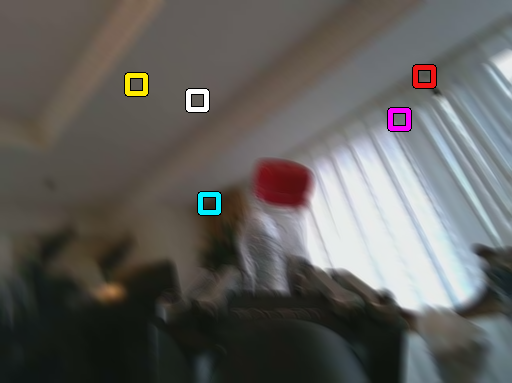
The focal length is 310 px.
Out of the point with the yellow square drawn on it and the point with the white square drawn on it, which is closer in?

the point with the yellow square drawn on it

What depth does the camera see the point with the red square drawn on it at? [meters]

~2.48 m

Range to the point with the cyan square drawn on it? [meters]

~3.49 m

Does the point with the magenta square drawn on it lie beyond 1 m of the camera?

yes

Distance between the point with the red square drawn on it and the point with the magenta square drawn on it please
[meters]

~0.38 m

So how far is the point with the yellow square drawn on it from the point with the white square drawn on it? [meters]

~0.45 m

